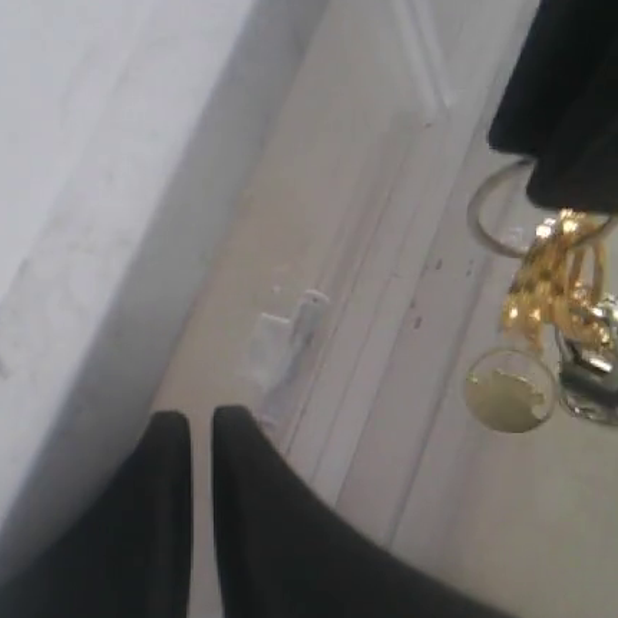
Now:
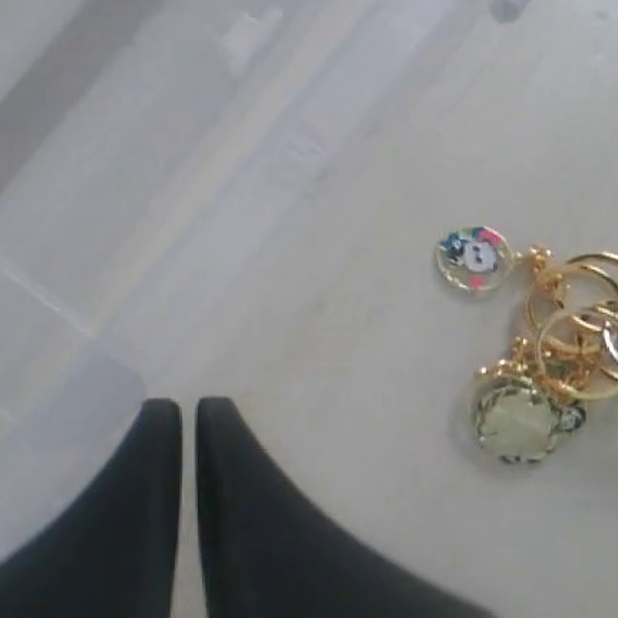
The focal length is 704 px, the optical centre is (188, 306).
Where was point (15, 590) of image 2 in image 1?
on the gripper
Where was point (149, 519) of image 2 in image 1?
on the gripper
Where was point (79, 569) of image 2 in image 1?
on the gripper
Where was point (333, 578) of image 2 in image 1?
on the gripper
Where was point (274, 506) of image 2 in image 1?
on the gripper
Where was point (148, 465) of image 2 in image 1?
on the gripper
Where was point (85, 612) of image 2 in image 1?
on the gripper
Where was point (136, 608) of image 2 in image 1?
on the gripper
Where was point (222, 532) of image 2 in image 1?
on the gripper
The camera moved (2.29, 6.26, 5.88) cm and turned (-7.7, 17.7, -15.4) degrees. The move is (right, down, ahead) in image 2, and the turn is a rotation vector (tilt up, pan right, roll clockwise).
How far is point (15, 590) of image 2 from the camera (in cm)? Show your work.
Match in image 1: it moves with the camera, so can't triangulate
Estimated depth ~ 6.5 cm
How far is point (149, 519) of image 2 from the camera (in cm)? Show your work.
Match in image 1: it moves with the camera, so can't triangulate
Estimated depth ~ 8.0 cm
